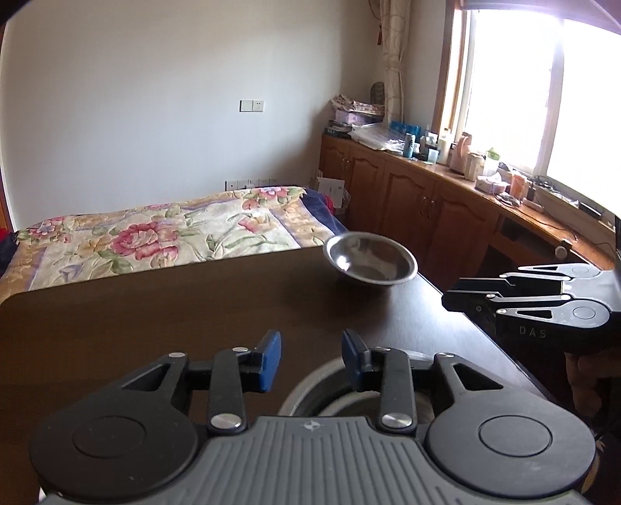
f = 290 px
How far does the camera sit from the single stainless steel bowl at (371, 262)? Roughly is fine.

Around 44 centimetres.

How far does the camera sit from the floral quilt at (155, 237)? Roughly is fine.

Around 94 centimetres.

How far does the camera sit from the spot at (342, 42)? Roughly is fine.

Around 168 centimetres.

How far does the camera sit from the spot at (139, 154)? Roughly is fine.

Around 154 centimetres.

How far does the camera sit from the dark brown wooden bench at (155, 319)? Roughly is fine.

Around 29 centimetres.

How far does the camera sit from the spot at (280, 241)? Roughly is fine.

Around 102 centimetres.

